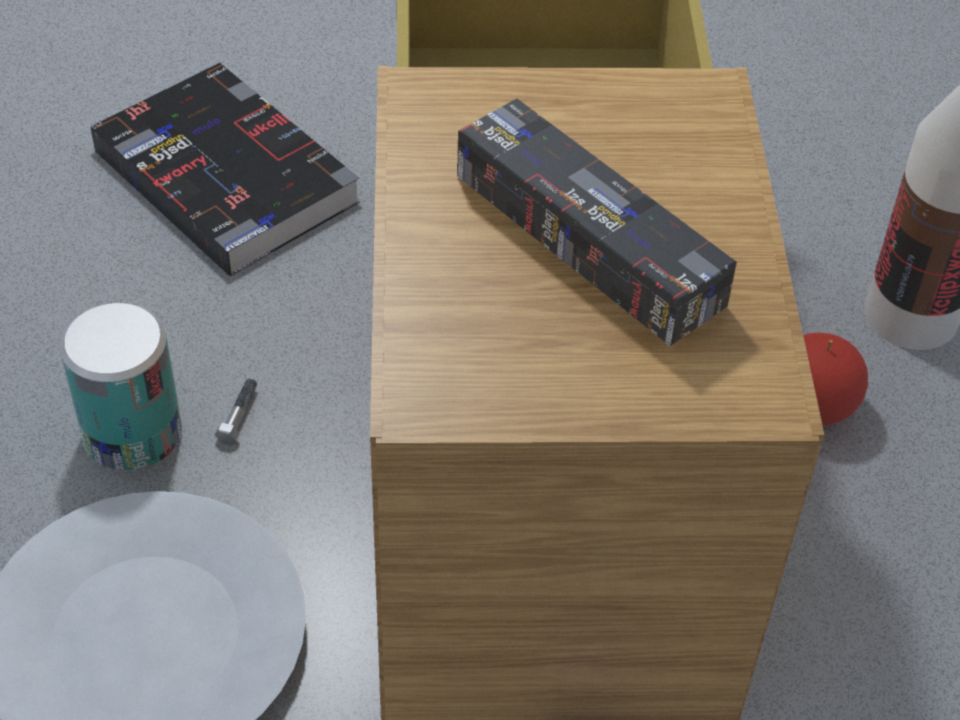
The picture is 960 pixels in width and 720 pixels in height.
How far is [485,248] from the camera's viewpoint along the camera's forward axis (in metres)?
0.930

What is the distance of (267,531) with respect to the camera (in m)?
1.155

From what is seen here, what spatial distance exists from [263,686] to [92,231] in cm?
47.6

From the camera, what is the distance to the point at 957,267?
48.85 inches

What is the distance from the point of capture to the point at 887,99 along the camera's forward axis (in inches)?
59.69

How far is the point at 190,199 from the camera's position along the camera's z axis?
4.465 ft

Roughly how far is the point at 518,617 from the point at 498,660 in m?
0.050

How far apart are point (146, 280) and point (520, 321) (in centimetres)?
53.5

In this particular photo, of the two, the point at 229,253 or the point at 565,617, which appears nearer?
the point at 565,617

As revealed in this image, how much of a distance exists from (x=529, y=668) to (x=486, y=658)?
0.030 meters

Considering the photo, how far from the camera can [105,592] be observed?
44.68 inches

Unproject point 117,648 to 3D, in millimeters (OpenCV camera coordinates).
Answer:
(-245, 195, 1106)

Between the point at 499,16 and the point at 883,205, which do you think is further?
the point at 883,205

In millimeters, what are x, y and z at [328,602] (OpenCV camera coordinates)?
(-106, 169, 1139)

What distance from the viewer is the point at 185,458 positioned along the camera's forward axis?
121.9 centimetres

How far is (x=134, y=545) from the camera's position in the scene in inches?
45.56

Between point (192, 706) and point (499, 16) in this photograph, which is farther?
point (499, 16)

